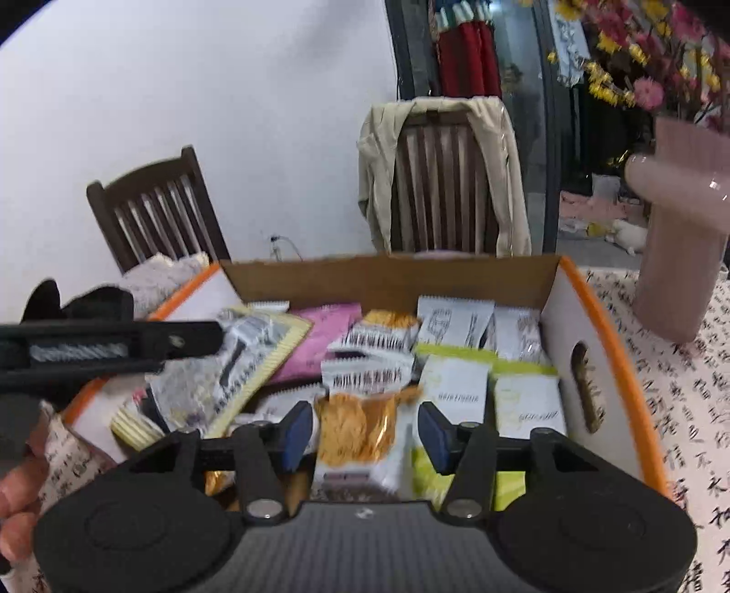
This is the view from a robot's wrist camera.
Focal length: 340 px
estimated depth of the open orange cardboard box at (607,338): 0.152 meters
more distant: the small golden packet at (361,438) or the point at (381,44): The point at (381,44)
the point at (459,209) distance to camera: 1.009 meters
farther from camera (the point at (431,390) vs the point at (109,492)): The point at (431,390)
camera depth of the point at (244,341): 0.251 meters
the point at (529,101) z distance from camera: 1.345 meters
